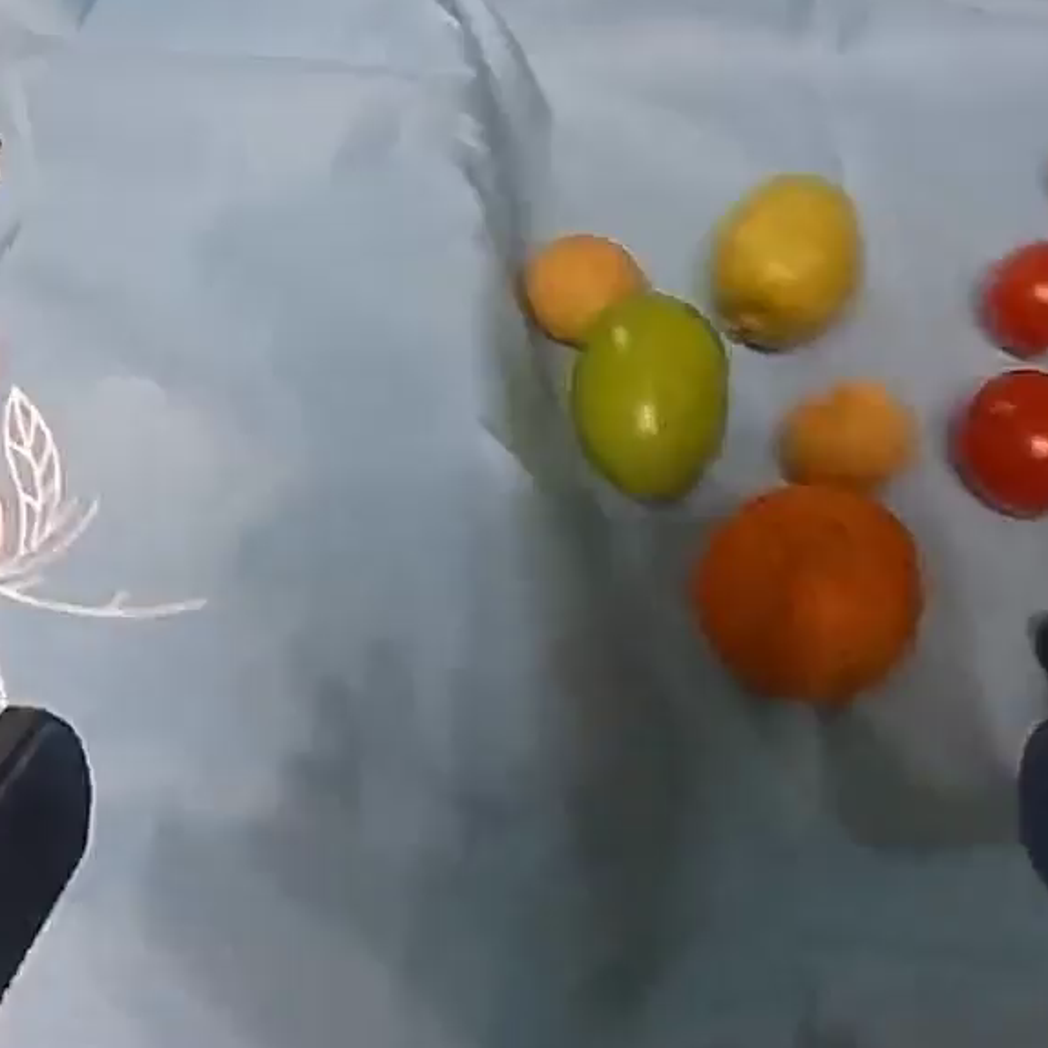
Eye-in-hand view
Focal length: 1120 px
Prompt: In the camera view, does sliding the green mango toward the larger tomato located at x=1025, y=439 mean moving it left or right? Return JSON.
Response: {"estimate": "right"}

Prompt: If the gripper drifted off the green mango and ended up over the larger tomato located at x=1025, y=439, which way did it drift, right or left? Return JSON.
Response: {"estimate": "right"}

